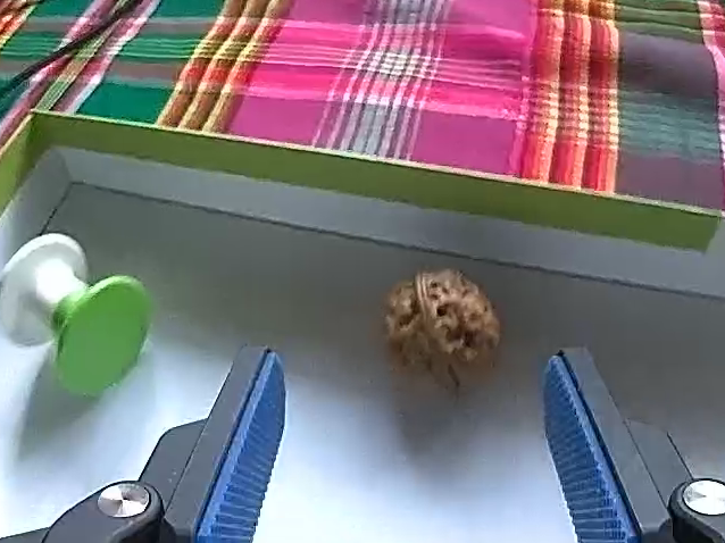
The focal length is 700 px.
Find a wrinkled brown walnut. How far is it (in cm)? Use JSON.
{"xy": [441, 322], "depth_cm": 15.7}
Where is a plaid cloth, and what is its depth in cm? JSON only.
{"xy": [555, 3], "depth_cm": 26.7}
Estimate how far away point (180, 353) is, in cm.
18.1
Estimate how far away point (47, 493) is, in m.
0.156
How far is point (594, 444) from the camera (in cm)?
9.0
